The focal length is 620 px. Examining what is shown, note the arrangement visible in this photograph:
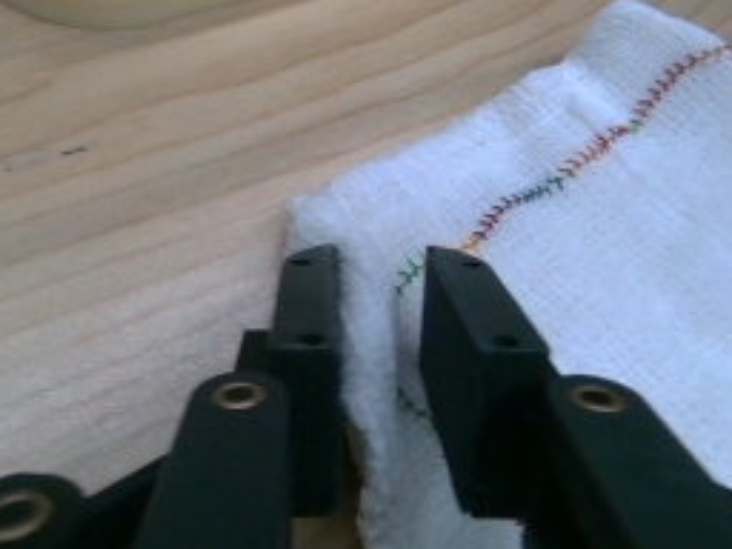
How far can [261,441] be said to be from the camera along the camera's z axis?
2.42 inches

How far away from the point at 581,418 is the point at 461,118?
0.098 metres

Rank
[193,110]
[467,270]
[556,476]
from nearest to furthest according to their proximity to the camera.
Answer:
[556,476], [467,270], [193,110]

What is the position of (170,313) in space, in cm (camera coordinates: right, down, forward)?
(-3.6, 0.7, 11.1)

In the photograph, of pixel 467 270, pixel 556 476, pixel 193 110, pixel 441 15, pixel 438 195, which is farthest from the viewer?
pixel 441 15

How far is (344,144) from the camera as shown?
0.140m

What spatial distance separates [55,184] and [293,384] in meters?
0.077

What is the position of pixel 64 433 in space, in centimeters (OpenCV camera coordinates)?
(-4.9, 2.6, 9.7)

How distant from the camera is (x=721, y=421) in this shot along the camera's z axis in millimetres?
100

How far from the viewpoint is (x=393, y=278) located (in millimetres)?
101

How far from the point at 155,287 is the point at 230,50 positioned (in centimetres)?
6.8

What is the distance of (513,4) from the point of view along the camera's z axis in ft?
0.594

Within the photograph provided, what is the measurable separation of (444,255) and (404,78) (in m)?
0.076

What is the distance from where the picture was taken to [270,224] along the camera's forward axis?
12.5 cm

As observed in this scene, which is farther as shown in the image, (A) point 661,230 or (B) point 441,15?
(B) point 441,15

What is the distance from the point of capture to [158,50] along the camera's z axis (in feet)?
0.472

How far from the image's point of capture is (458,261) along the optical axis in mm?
94

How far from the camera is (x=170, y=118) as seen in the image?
0.134 meters

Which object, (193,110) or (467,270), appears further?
(193,110)

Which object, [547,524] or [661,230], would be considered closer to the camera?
[547,524]

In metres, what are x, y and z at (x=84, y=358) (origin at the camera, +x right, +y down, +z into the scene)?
(-0.048, 0.014, 0.103)

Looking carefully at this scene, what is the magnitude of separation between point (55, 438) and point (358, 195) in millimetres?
64
